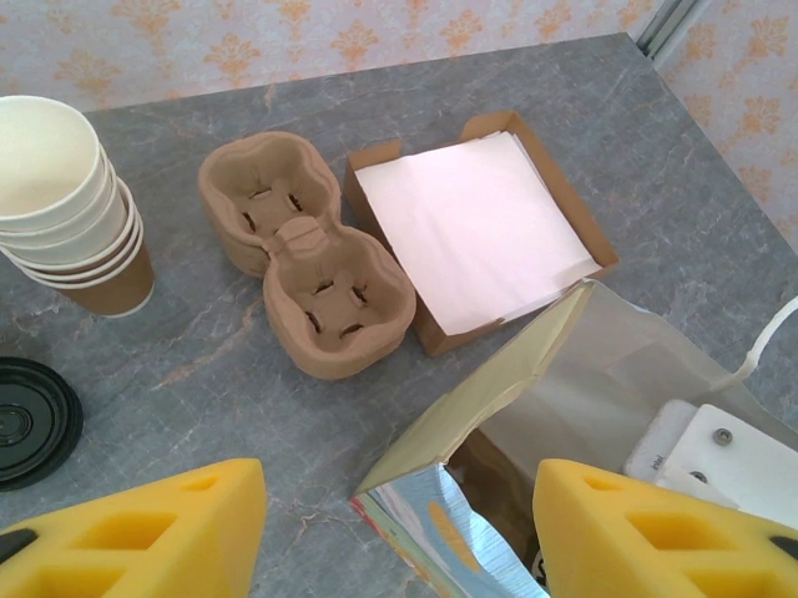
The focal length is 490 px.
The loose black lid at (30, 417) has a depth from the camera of 13.9in.
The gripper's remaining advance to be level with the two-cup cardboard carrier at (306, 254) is 11.6in.
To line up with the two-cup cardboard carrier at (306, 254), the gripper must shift left.
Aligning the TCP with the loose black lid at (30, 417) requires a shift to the left.
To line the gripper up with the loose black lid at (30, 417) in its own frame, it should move 10.6in left and 6.3in down.
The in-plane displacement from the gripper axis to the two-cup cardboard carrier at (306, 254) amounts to 2.9in left and 2.5in down.
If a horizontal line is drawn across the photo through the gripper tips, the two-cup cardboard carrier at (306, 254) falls above it.
